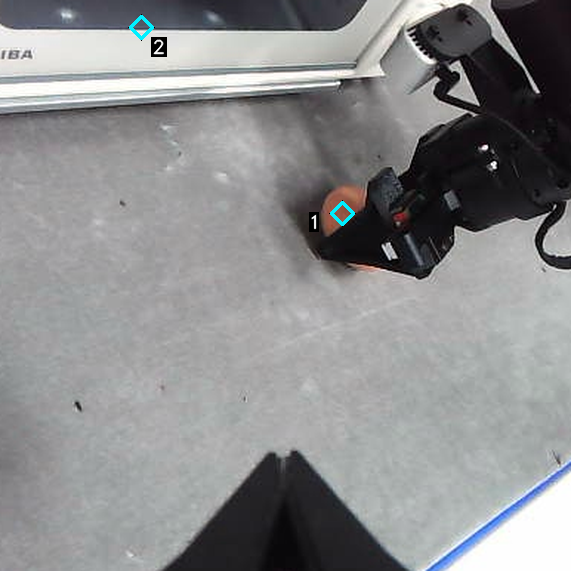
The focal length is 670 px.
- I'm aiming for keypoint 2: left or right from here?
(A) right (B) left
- B
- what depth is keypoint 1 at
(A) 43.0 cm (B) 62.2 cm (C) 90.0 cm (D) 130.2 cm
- A
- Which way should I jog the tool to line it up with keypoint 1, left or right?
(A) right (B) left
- A
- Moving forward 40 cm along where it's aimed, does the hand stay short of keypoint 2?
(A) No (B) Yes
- A
